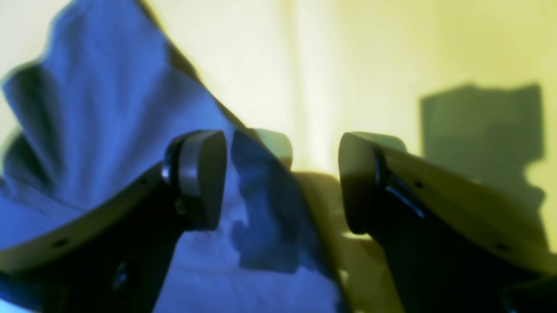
The spot at (332, 228) is at a depth of 0.13 m.
Along the camera's viewing axis, the spot at (270, 301) is 0.14 m out.
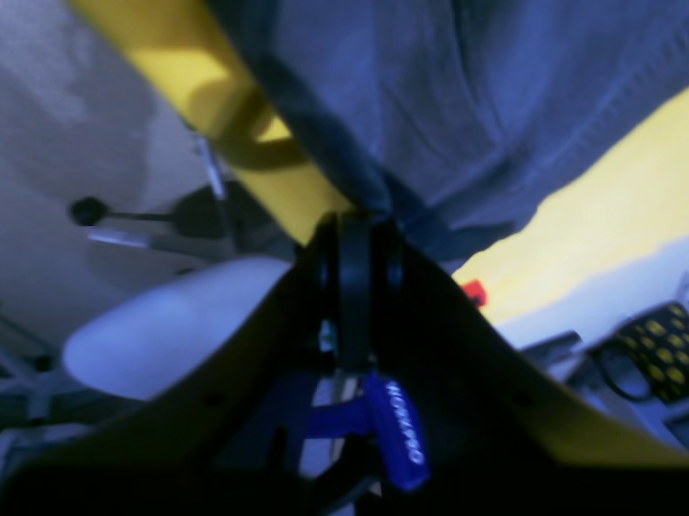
The spot at (657, 333) is at a depth of 0.39 m.
Along the camera's viewing axis, the spot at (277, 321) is 0.08 m out.
